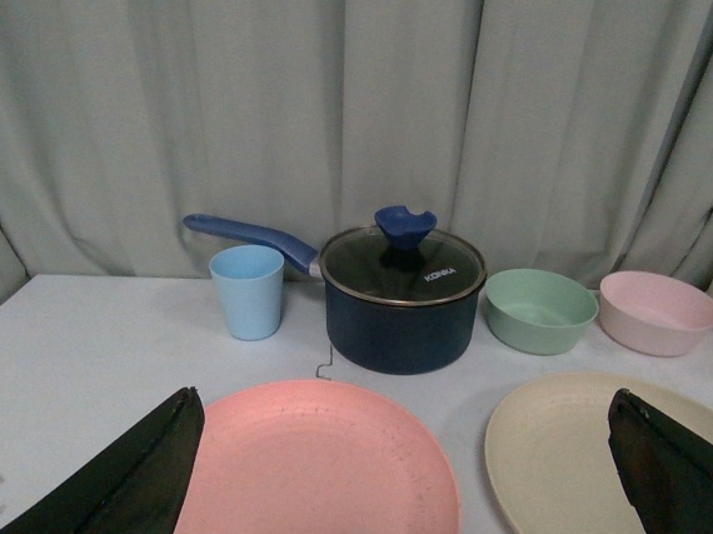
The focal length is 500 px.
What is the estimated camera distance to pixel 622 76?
1.663 feet

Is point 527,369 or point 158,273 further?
point 158,273

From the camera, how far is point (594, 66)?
501 millimetres

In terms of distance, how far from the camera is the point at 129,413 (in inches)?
17.59

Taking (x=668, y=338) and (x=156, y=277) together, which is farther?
(x=156, y=277)

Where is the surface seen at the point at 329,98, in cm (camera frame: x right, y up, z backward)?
(-2.8, 17.2, -51.5)

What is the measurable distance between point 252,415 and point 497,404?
22.8 centimetres

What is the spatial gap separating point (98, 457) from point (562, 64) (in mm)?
524

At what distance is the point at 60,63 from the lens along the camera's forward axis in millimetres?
499

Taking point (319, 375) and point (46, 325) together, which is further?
point (46, 325)

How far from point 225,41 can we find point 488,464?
44.0cm

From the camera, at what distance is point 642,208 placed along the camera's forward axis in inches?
23.03

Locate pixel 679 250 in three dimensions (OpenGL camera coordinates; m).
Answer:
(0.397, 0.020, -0.615)

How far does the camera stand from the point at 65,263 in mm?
642

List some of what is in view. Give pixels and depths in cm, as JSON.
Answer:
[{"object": "pink plate", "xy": [314, 482], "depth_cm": 37.9}]

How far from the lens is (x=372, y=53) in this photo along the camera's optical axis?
18.95 inches

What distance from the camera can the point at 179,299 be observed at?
2.011 feet

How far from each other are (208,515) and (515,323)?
34.5 cm
